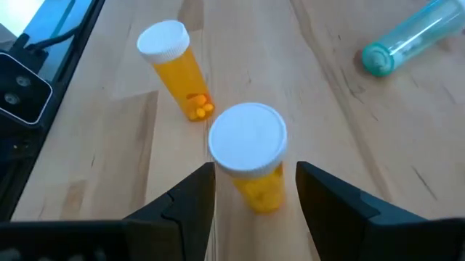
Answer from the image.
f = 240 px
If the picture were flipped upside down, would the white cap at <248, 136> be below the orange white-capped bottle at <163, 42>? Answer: no
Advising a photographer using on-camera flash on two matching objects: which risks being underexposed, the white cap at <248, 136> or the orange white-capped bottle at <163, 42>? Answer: the orange white-capped bottle
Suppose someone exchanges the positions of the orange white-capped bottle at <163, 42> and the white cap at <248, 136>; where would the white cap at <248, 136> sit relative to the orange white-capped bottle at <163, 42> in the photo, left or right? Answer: left
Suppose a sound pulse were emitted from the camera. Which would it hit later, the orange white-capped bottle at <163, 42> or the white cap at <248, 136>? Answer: the orange white-capped bottle
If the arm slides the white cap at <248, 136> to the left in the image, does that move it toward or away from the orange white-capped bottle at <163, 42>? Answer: toward
